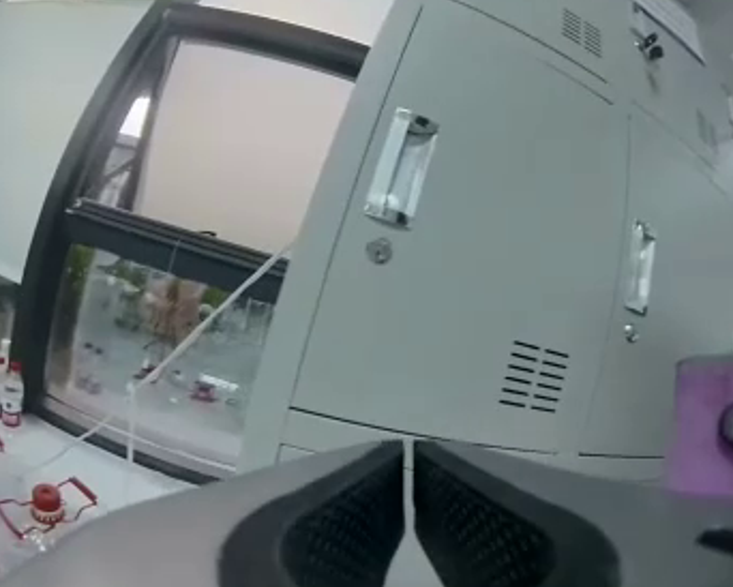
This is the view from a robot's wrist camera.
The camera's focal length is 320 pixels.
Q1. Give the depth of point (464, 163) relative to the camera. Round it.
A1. About 27 cm

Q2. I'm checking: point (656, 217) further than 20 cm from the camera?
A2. Yes

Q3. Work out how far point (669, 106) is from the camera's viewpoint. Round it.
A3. About 32 cm

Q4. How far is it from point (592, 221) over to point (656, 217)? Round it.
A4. About 12 cm

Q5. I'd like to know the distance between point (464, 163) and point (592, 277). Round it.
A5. About 18 cm

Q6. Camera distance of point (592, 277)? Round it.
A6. About 29 cm

